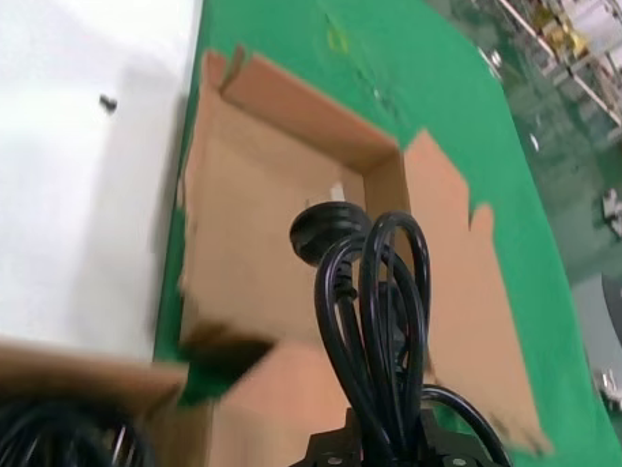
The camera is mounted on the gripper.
**Question:** Quick one: depth of the spot at (162, 444)? Round it.
**Answer:** The estimated depth of the spot at (162, 444) from the camera is 29 centimeters.

**Question:** distance from camera to the spot at (294, 110)? Round it.
**Answer:** The spot at (294, 110) sits 48 centimeters from the camera.

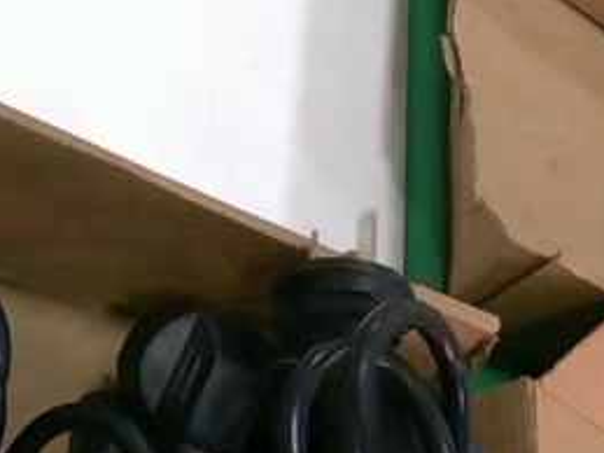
**Question:** Quick one: depth of the spot at (61, 232)? Round it.
**Answer:** The estimated depth of the spot at (61, 232) from the camera is 24 centimeters.

**Question:** distance from camera to the spot at (523, 78)? Round it.
**Answer:** The spot at (523, 78) sits 45 centimeters from the camera.

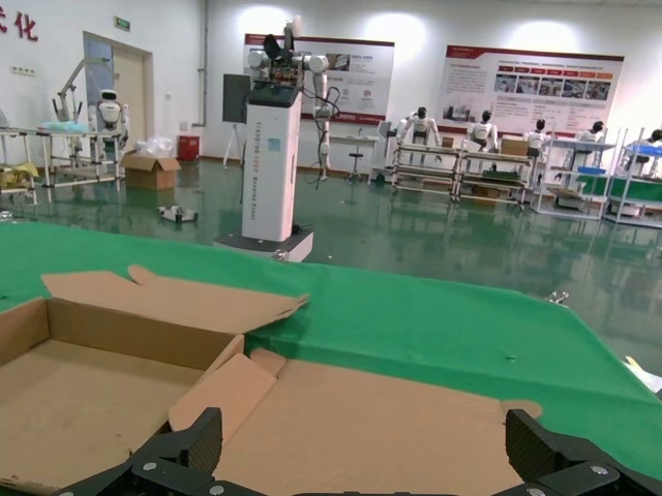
**Question:** Quick one: depth of the spot at (375, 75)? Round it.
**Answer:** The estimated depth of the spot at (375, 75) from the camera is 644 centimeters.

**Question:** distance from camera to the spot at (539, 132)? Round it.
**Answer:** The spot at (539, 132) sits 581 centimeters from the camera.

